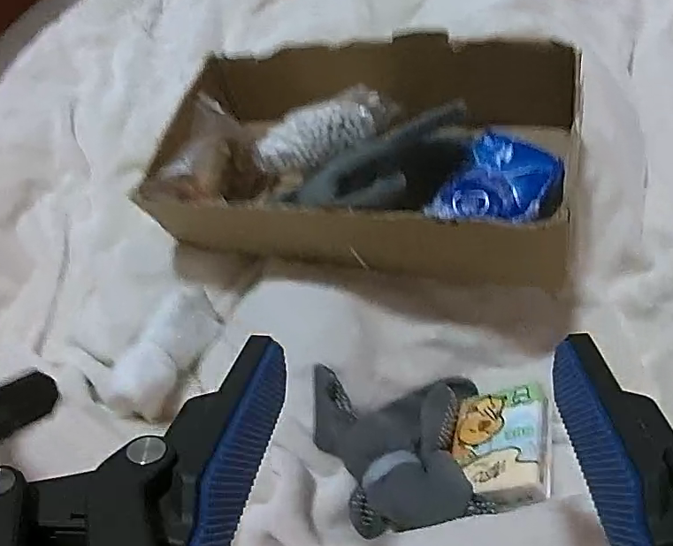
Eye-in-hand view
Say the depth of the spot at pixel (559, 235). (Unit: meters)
0.233 metres

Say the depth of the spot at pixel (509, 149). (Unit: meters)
0.281 metres

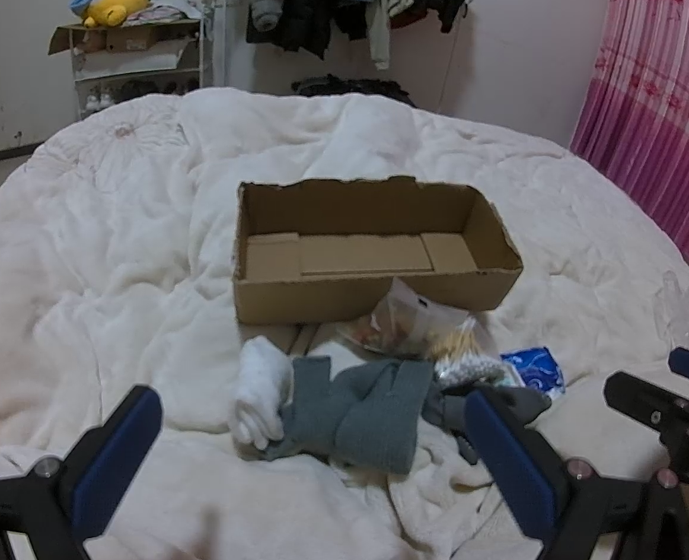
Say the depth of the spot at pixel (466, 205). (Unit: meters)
0.410 metres

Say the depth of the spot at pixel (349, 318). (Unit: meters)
0.326 metres

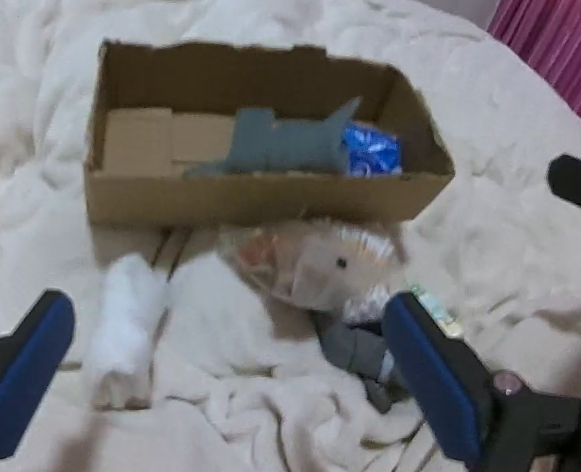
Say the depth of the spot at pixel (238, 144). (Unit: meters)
0.283 metres

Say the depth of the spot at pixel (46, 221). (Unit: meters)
0.257 metres

